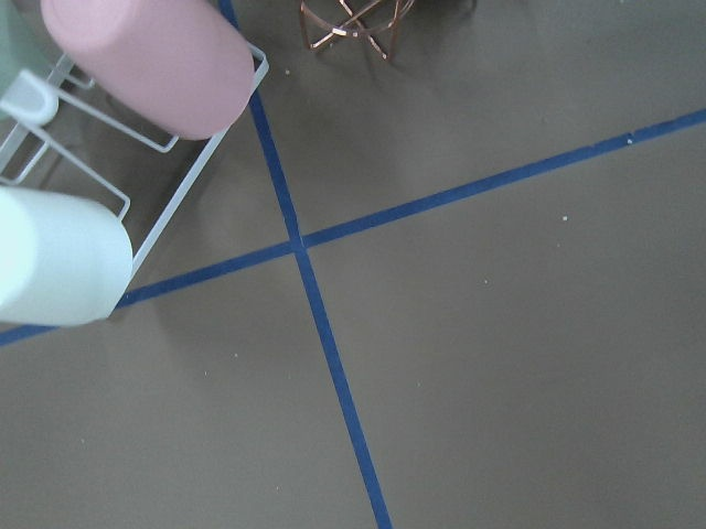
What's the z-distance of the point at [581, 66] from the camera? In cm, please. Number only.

41.4

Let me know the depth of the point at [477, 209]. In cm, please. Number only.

40.4

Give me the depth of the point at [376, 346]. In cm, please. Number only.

39.4

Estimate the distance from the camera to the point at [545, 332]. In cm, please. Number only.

39.5

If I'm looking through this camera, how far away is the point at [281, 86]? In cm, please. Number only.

41.2

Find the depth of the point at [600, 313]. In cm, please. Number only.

39.6

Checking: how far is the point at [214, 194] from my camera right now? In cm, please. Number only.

40.4

